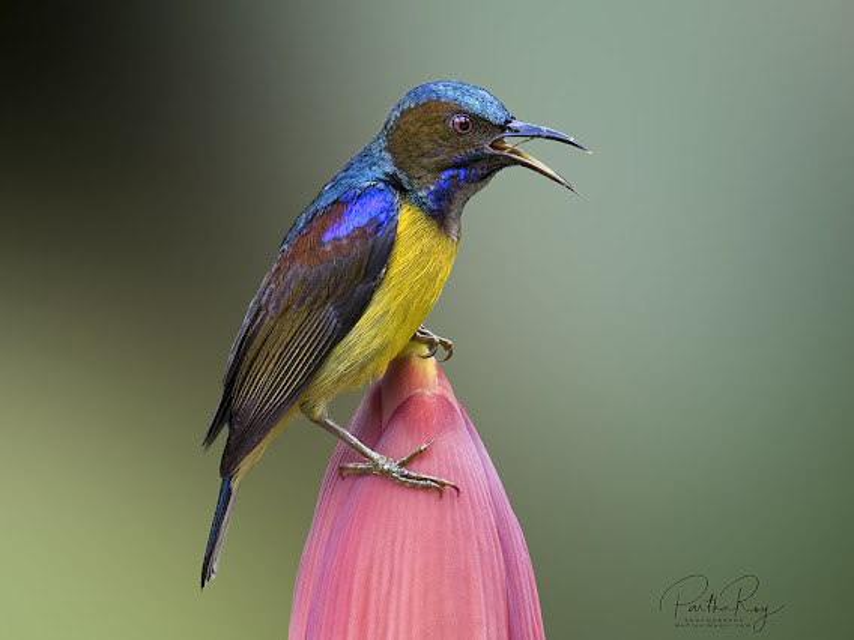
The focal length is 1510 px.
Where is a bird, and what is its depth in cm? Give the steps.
Position in the image: (363, 280)
Edge pixels: (200, 586), (484, 90)
Size in the image = √((484 − 200)² + (586 − 90)²) = 572 px
True size ≈ 11.0 cm
Distance from the camera = focal length × true size / size in the image = 1510 × 11.0 / 572 = 29.0 cm
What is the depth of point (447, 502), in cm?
25.8
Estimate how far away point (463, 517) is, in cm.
25.5
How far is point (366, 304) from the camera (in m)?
0.290
